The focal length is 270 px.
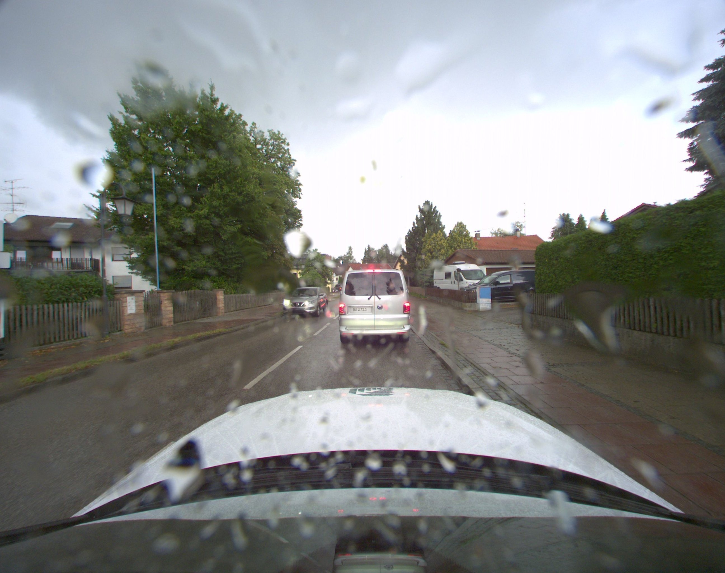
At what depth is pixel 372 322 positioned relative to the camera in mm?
6622

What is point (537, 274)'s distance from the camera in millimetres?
8181

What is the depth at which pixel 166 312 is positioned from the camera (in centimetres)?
1091

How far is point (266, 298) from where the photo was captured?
21.8 meters

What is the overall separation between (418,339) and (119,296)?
386 inches

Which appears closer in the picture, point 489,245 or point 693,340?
point 693,340

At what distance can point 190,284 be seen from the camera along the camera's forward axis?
14168mm

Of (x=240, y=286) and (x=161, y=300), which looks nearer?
(x=161, y=300)

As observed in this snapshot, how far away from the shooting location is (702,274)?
374cm

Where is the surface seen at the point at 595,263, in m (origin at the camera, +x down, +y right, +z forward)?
(-0.43, 4.73, 5.63)

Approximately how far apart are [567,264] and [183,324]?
14039 millimetres

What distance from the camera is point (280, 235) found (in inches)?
772

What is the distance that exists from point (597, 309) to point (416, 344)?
3.83 metres

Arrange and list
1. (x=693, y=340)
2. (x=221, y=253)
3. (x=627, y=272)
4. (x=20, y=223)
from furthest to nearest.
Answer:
1. (x=20, y=223)
2. (x=221, y=253)
3. (x=627, y=272)
4. (x=693, y=340)

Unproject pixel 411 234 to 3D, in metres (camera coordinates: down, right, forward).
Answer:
(-5.99, 5.26, 32.55)

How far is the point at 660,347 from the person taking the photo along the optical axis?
4.29m

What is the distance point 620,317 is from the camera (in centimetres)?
503

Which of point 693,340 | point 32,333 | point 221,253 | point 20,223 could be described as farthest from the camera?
point 20,223

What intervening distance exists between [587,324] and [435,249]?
22591mm

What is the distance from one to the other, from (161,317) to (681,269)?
14.6 meters

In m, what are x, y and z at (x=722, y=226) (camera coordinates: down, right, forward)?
(-0.74, 4.61, 3.52)

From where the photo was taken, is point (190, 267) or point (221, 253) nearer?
point (190, 267)

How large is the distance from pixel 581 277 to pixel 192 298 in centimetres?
1460
